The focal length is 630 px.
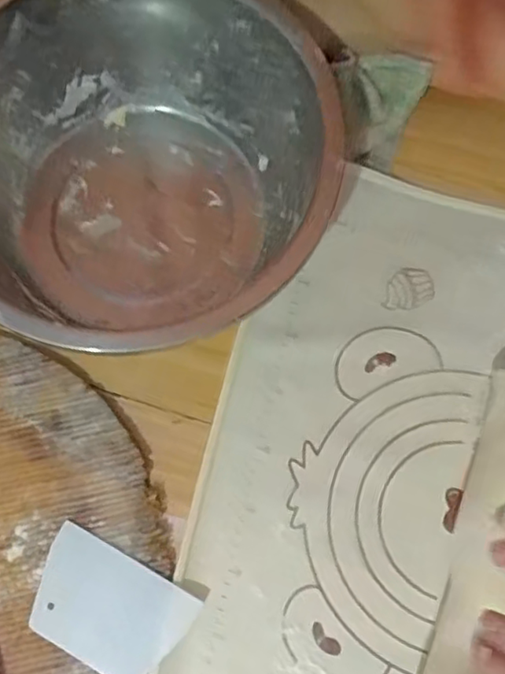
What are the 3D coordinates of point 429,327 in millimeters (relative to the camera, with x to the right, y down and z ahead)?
(144, -7, 528)

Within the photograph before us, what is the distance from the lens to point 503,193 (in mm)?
575

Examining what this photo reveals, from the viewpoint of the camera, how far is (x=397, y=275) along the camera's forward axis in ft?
1.775

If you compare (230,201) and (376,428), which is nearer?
(376,428)

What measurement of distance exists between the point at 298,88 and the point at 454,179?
180mm

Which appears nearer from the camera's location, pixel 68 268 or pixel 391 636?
pixel 391 636

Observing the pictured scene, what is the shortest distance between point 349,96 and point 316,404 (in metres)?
0.261

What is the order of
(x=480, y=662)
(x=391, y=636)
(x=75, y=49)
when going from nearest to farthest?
(x=480, y=662), (x=391, y=636), (x=75, y=49)

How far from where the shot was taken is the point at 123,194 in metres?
0.556

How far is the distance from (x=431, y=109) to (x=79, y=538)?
0.474 metres

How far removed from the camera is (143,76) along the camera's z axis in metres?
0.553

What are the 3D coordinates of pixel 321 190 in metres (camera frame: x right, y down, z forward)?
(0.045, -0.096, 0.429)

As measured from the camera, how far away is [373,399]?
1.670 ft

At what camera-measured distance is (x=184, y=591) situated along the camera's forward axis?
0.443m

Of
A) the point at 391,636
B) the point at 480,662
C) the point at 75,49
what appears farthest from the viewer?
the point at 75,49

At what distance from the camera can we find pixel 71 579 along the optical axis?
1.446ft

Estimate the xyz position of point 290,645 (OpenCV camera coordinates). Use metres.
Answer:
(0.029, 0.230, 0.452)

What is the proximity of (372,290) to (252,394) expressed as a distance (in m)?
0.134

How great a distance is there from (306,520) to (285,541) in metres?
0.023

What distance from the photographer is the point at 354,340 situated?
521 millimetres

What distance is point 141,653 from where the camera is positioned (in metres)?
0.432

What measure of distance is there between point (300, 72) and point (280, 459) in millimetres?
283

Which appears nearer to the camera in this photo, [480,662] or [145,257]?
[480,662]
